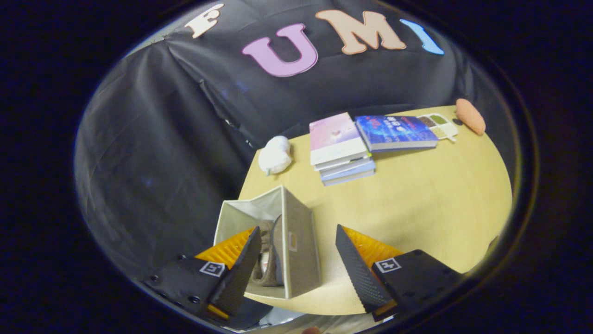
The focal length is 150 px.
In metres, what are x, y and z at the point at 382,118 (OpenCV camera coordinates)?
(0.267, -0.202, 0.406)

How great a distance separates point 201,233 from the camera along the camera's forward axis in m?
0.510

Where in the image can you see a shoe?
(269, 260)

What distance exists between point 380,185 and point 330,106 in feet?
1.710

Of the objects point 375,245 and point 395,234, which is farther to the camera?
point 395,234

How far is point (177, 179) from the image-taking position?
0.471 meters

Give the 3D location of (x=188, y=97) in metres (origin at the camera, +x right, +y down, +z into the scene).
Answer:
(-0.567, -0.442, 0.523)

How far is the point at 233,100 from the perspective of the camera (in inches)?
26.98

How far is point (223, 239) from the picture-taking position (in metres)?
0.304

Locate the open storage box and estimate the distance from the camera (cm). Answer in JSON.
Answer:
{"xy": [298, 241], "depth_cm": 26.8}

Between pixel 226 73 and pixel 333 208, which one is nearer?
pixel 333 208

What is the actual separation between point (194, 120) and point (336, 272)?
88.8cm

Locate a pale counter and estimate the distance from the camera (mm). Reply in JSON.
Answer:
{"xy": [416, 204], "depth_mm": 288}

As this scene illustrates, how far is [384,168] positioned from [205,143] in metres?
0.783

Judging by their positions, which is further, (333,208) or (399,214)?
(333,208)

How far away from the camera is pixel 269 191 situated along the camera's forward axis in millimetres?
305

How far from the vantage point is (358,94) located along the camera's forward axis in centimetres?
58.8

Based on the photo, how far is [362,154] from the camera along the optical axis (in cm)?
37.5

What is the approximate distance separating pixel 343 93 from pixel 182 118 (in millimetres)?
777

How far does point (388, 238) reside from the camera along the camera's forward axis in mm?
275
